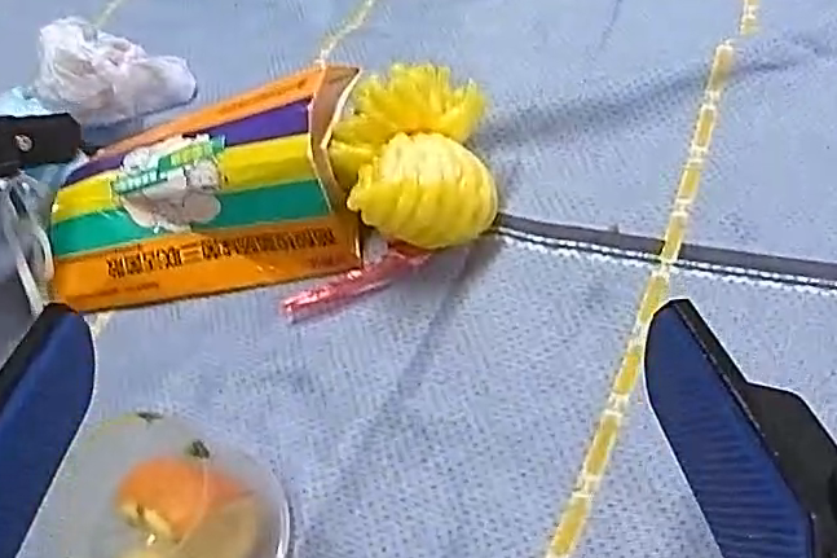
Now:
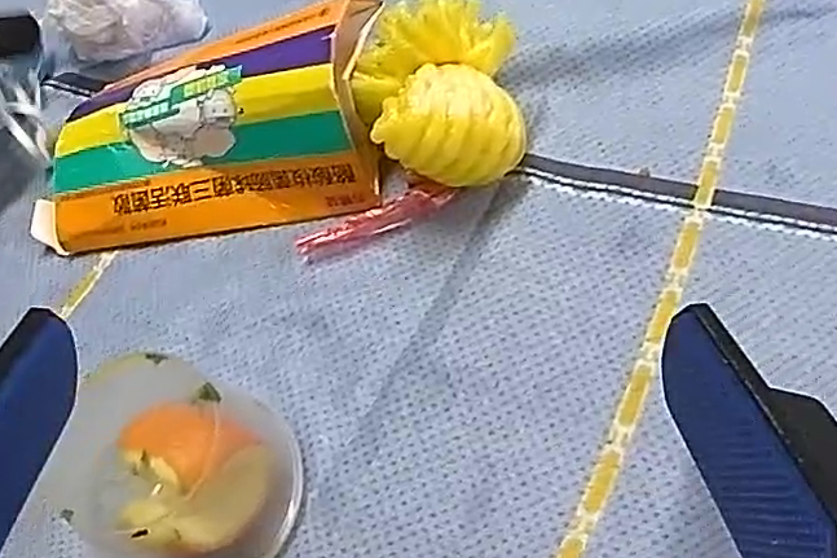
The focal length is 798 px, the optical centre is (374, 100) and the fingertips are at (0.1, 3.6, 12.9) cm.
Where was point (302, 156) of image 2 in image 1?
[284, 220]
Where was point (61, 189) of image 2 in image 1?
[58, 253]
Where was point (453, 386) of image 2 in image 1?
[429, 438]
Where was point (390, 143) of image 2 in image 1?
[365, 210]
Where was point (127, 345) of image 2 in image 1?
[122, 403]
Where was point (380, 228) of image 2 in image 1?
[361, 288]
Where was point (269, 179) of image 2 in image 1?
[255, 242]
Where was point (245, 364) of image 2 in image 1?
[235, 418]
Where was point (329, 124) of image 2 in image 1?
[308, 191]
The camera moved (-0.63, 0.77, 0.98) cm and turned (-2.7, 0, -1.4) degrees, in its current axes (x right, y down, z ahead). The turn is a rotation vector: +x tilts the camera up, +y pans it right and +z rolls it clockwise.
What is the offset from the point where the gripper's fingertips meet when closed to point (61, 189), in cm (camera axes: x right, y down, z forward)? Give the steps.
Same point in image 1: (58, 253)
Lens distortion: too large to triangulate
Depth ≈ 23.1 cm
Right of the camera ≈ -9.6 cm
Down from the camera ≈ 2.7 cm
Offset = (right, down, depth) - fingertips = (-9.6, 2.7, 23.1) - (0.1, 3.6, 12.9) = (-9.7, -0.9, 10.2) cm
Between the fingers? no
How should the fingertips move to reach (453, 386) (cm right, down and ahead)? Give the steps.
Same point in image 1: (429, 438)
Lens distortion: large, but it mostly cancels out here
With the camera's turn undone = (429, 438) rotated by (2.7, 0, 1.4) degrees = (420, 396)
Shift in x = 420 - 453 = -33 px
Pixels from centre = 420 - 374 = 46 px
Depth = (focal length * move right - pixels from centre * move ahead) / shift = (798 * (-0.63) - 46 * 0.98) / (-33) = (-502.74 - 45.08) / (-33) = -547.82 / (-33) = 16.6 cm
Right of the camera ≈ 1.7 cm
Down from the camera ≈ 6.2 cm
Offset = (right, down, depth) - fingertips = (1.7, 6.2, 16.6) - (0.1, 3.6, 12.9) = (1.6, 2.6, 3.7) cm
Between the fingers? no
